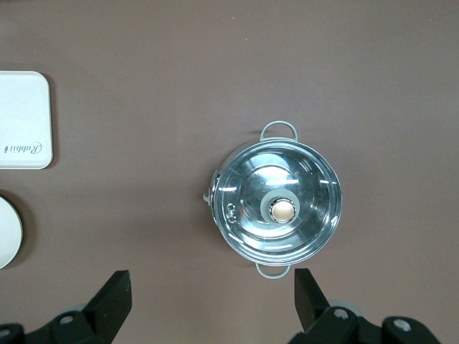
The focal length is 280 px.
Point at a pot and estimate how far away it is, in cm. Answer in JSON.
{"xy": [279, 206], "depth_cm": 48.0}
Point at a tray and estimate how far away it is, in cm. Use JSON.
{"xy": [25, 120], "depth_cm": 62.9}
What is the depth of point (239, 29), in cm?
62.0
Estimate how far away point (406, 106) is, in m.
0.637
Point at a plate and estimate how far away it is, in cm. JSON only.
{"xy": [8, 232], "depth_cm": 64.4}
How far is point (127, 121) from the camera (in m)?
0.637
